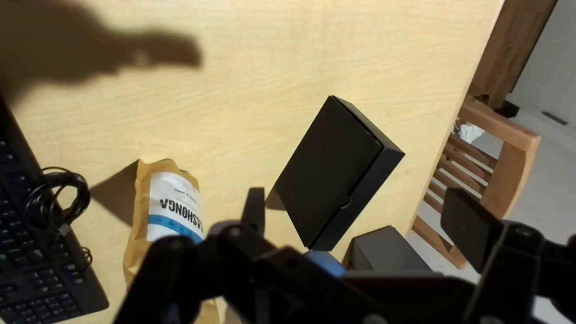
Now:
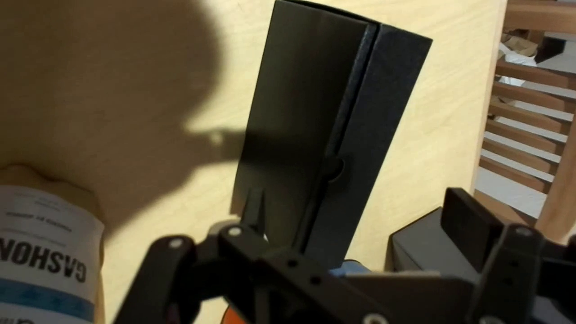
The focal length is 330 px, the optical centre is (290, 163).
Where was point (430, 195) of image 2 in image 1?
[386, 216]
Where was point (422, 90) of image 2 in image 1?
hidden
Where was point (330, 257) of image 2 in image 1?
[328, 244]
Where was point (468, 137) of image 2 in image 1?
[419, 184]
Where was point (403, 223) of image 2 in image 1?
[364, 231]
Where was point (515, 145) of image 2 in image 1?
hidden
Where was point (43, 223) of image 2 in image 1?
[188, 197]
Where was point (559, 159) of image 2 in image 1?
hidden
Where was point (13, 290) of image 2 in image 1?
[185, 230]
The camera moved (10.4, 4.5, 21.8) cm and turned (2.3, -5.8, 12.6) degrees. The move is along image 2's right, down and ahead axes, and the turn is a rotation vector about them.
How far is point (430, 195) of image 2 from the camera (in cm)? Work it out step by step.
Match in image 1: (386, 216)
Lens distortion: small
Without the rotation = (386, 216) rotated by (-2.3, 5.8, -12.6) degrees = (435, 205)
Parallax in y = 205 - 195 = 10 px
Pixels from centre = 205 - 163 = 42 px
Depth = (focal length · move down - pixels from centre · move ahead) / parallax = (330 · 4.5 - 42 · 21.8) / 10 = (1485 - 915.6) / 10 = 569.4 / 10 = 56.9 cm
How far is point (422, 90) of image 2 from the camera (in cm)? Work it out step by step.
Match in image 1: hidden, so can't triangulate
Depth by eye ≈ 43.2 cm
